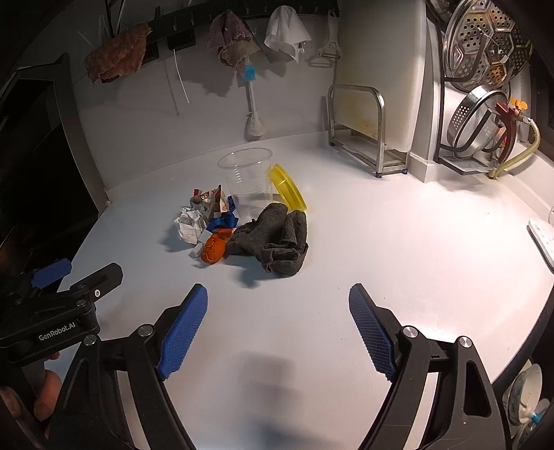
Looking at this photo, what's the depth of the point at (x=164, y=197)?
about 41.7 cm

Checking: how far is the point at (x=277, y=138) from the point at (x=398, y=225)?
about 37.2 cm

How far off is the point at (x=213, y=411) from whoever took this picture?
about 12.0 cm

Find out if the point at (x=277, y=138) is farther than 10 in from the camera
yes

